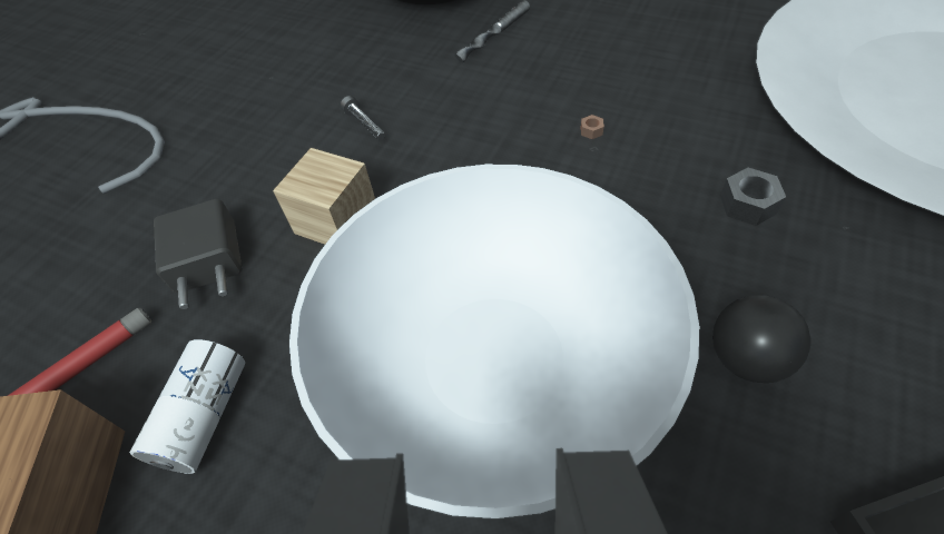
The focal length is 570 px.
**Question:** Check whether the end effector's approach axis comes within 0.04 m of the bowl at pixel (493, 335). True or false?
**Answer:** True

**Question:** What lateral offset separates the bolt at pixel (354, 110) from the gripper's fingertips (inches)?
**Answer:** left 2.9

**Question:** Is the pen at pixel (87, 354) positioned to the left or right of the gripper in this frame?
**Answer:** left

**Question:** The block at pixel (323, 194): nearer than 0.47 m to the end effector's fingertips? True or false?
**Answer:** True

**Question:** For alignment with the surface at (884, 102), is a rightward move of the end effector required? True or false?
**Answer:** True

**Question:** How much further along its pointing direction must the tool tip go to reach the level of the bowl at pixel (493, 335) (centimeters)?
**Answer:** 14.6

